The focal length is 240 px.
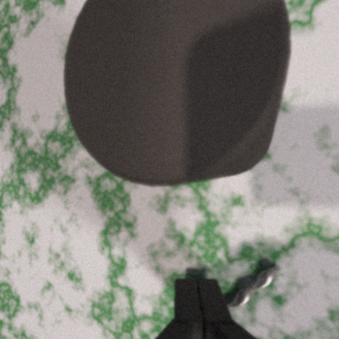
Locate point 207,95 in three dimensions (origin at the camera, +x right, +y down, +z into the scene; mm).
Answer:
(6, -12, 39)

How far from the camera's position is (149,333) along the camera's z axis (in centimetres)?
13.5

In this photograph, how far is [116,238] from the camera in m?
0.143

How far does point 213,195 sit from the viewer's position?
0.398ft

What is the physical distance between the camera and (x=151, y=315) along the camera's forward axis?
134 millimetres

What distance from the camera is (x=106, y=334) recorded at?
145mm

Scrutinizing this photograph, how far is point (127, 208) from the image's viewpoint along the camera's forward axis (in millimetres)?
140

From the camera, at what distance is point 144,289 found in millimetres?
136

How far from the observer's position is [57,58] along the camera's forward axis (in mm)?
161

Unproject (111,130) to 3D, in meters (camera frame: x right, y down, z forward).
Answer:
(-0.011, -0.007, 0.046)

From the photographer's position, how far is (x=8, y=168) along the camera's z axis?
17.8 cm
